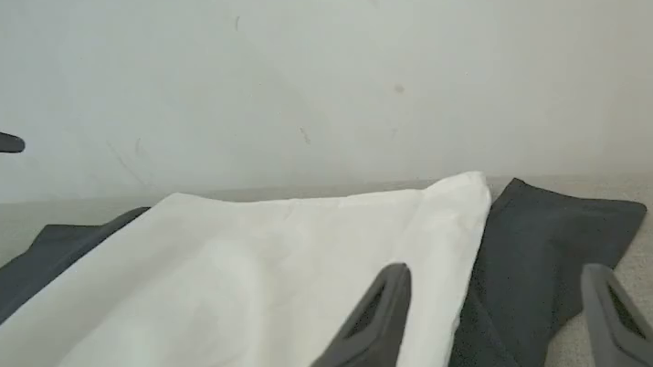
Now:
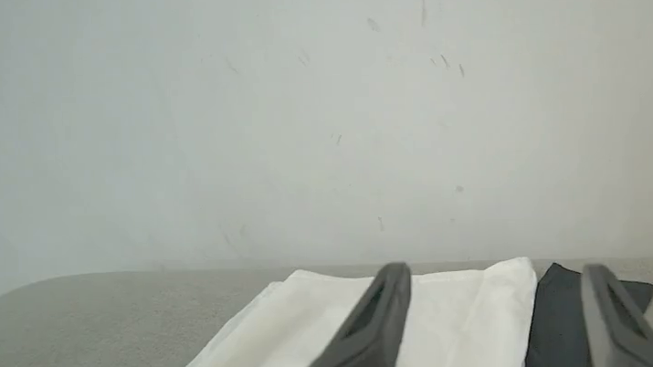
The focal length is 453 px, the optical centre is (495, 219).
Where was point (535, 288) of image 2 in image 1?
[487, 212]
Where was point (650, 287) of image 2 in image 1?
[640, 207]
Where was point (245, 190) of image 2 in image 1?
[128, 95]
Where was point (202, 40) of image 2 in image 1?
out of view
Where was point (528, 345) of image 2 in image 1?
[470, 290]
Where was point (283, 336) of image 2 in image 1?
[136, 282]
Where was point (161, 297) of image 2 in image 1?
[8, 232]
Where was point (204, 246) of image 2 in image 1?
[95, 169]
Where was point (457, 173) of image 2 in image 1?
[393, 67]
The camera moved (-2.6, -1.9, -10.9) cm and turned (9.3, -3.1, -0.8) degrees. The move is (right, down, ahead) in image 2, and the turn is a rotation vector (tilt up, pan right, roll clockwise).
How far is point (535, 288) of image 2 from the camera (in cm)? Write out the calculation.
In image 1: (487, 212)
Lens distortion: small
Without the rotation = (487, 212) rotated by (-9.3, 3.1, 0.8) degrees = (511, 286)
Disparity in x = 511 − 535 = -24 px
Pixels from centre = 511 − 495 = 16 px
Depth = (focal length × move right − pixels from centre × move ahead) / disparity = (453 × (-2.6) − 16 × (-10.9)) / (-24) = (-1177.8 − (-174.4)) / (-24) = -1003.4 / (-24) = 41.8 cm
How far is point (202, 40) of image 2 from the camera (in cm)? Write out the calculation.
In image 1: out of view, so can't triangulate
Estimated depth ≈ 55.5 cm
